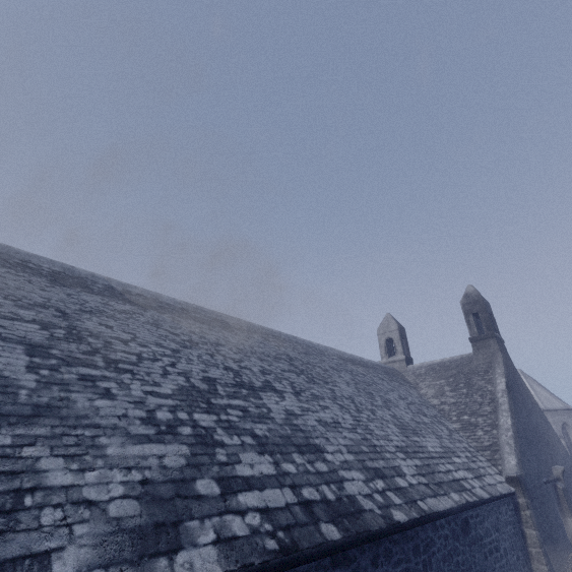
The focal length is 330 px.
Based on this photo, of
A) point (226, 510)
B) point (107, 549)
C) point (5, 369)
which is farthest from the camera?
point (5, 369)

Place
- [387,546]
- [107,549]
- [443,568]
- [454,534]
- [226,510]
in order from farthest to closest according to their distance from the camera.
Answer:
1. [454,534]
2. [443,568]
3. [387,546]
4. [226,510]
5. [107,549]

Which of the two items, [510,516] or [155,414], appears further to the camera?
[510,516]

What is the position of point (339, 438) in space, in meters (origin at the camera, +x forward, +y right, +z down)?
(7.87, 1.28, 3.68)

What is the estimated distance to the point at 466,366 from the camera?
60.5 feet

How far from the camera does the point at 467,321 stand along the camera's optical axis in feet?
63.4

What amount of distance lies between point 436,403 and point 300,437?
41.9 ft

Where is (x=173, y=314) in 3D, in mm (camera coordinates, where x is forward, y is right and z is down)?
(10838, -3788, 985)

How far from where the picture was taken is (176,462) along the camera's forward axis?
14.9ft

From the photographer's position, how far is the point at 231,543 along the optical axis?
382 cm

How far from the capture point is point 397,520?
19.4 ft

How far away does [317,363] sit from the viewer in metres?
13.7

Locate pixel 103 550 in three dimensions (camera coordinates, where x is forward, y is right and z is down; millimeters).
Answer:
(3070, -1730, 2502)

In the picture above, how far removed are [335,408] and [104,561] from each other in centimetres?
731

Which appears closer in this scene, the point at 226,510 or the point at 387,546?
the point at 226,510

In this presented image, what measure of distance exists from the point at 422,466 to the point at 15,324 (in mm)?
9985

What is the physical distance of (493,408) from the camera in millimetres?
14713

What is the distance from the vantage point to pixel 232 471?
4934mm

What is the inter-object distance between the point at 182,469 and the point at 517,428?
14531mm

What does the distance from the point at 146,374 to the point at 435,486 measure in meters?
7.38

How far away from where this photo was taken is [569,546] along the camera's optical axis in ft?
44.8

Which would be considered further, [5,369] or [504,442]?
[504,442]

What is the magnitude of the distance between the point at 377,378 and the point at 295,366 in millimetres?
6539
